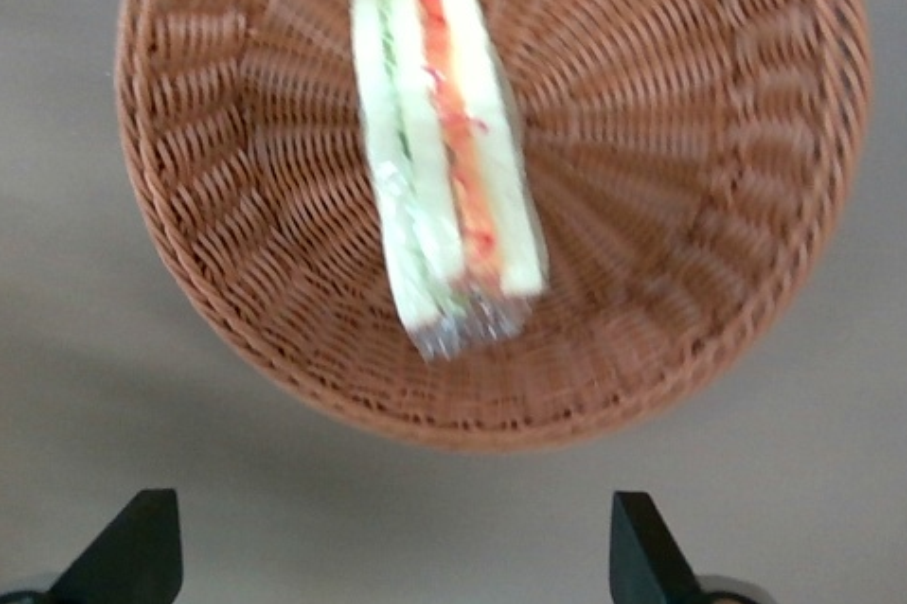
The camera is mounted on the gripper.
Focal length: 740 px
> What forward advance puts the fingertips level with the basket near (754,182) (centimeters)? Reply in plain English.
Something like 15.9 centimetres.
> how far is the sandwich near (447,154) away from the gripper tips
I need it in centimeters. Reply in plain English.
About 12.5 centimetres.
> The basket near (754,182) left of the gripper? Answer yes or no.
no
